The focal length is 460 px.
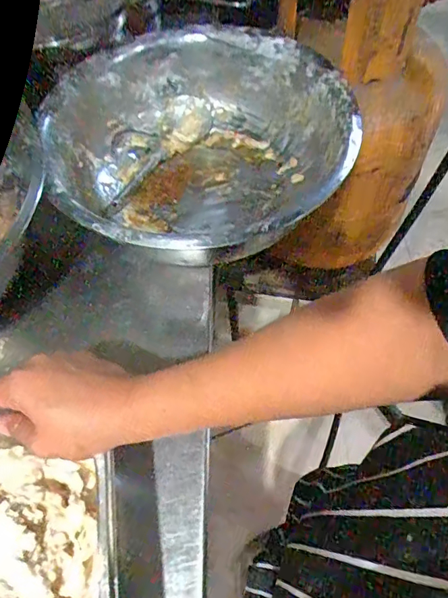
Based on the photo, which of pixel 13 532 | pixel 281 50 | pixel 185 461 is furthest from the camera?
pixel 281 50

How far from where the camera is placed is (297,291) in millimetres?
451

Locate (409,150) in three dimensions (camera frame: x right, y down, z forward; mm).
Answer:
(287, -228, 709)

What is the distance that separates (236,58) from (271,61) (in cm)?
5.1

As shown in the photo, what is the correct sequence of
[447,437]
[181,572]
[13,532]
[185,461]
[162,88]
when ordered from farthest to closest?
[162,88]
[185,461]
[181,572]
[13,532]
[447,437]

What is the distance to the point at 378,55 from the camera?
0.556 m

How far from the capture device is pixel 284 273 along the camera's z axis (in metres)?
0.440

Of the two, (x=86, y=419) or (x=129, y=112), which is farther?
(x=129, y=112)

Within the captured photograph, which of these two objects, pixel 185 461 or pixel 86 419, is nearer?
pixel 86 419

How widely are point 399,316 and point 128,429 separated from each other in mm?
189

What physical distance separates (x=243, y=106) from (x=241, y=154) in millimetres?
67

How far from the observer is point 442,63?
1.578 ft

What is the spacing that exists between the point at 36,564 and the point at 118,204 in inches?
15.45

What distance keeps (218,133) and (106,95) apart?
155 mm

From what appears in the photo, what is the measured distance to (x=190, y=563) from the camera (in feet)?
1.254

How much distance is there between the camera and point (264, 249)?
427mm

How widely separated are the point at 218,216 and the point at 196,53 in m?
0.223

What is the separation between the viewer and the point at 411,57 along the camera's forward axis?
0.511 metres

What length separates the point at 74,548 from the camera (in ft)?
1.094

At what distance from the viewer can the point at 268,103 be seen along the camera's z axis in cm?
60.3

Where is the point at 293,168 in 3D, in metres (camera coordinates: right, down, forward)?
(0.090, -0.168, 0.592)

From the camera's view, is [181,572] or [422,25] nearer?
[181,572]

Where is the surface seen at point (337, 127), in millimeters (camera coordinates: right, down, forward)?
(123, -186, 501)
